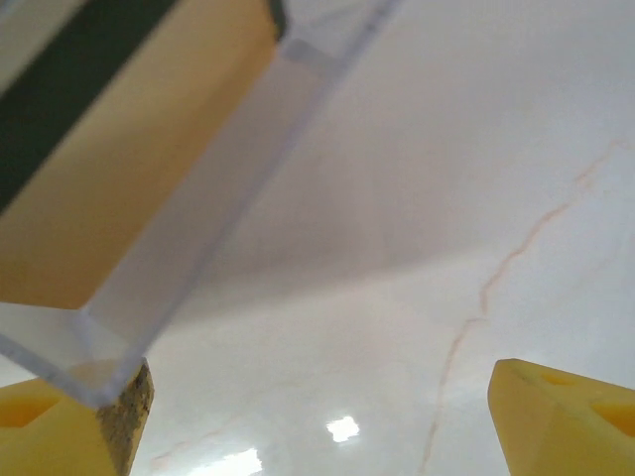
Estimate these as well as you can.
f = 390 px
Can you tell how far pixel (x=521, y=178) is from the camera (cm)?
roughly 17.2 centimetres
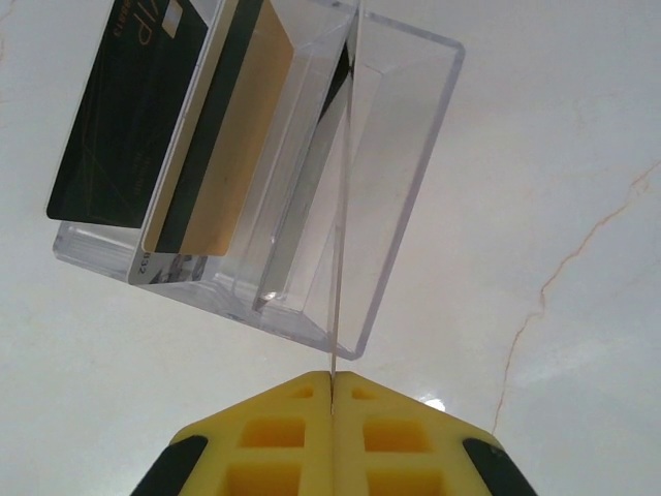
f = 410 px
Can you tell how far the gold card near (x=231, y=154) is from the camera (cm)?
roughly 13.4 centimetres
